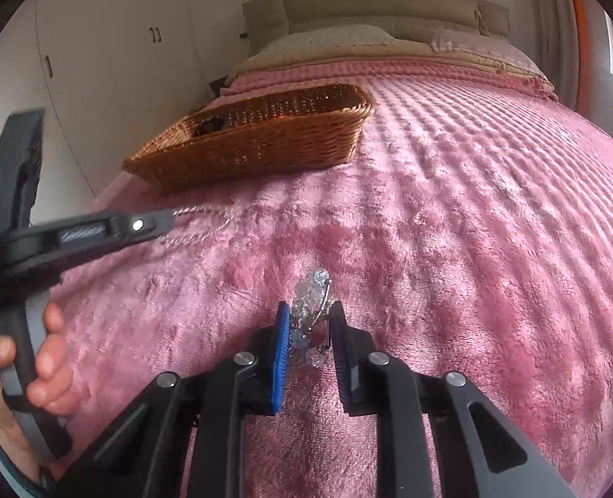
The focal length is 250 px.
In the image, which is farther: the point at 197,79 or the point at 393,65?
the point at 197,79

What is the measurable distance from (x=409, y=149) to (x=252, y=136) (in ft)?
0.553

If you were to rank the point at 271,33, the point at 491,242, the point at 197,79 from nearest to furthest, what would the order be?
the point at 491,242 → the point at 271,33 → the point at 197,79

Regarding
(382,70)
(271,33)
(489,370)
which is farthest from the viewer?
(271,33)

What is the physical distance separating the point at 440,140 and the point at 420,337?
0.254 meters

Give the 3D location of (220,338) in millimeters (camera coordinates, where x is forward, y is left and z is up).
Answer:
(130, 48, -50)

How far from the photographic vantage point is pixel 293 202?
0.208 m

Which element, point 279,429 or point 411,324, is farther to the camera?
point 411,324

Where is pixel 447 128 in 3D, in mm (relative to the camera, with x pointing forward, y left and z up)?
(285, -195, 167)

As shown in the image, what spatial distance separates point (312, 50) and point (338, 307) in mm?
1200

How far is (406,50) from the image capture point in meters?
0.802

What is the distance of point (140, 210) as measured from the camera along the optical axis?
0.264 m

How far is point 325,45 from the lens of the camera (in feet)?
2.867

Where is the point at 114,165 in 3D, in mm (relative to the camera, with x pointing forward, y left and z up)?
(960, 965, 421)

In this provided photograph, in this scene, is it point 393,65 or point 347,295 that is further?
point 393,65

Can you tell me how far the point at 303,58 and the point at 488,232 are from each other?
113.3cm

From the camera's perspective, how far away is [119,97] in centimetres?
88.6

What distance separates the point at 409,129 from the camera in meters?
0.292

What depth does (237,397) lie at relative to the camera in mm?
61

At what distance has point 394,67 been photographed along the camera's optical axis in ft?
2.539

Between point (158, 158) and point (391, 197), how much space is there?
22.6 centimetres

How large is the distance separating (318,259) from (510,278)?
0.126 metres

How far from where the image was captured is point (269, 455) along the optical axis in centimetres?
8.3
